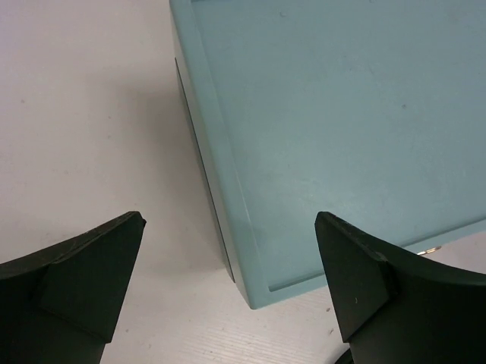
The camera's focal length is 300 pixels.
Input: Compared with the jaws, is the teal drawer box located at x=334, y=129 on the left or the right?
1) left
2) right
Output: 2
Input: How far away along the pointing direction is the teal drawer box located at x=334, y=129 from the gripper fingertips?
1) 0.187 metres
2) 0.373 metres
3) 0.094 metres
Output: 3
